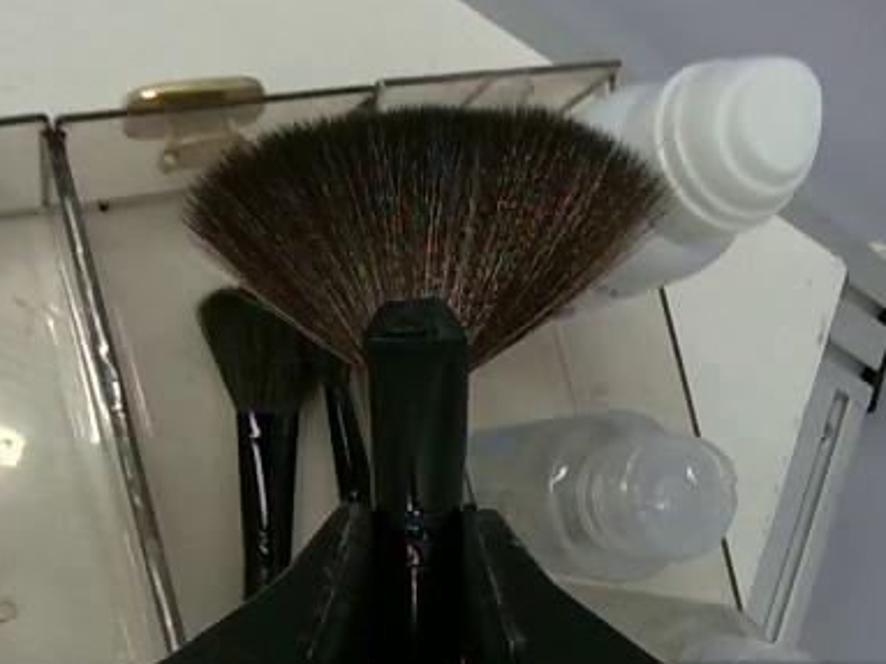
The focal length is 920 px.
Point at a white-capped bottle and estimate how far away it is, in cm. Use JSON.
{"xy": [729, 128], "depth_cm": 16.2}
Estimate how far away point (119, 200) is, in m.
0.27
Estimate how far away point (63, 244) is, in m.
0.26
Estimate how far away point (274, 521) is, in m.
0.26
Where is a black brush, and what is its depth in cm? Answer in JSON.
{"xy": [262, 355], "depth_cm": 26.5}
